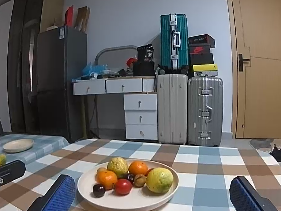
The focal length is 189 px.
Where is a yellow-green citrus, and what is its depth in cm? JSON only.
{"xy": [160, 179], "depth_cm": 32.6}
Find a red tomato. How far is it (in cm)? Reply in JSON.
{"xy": [123, 186], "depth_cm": 32.9}
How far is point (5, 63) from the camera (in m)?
2.24
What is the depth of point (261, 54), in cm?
200.2
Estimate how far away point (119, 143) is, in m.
0.68
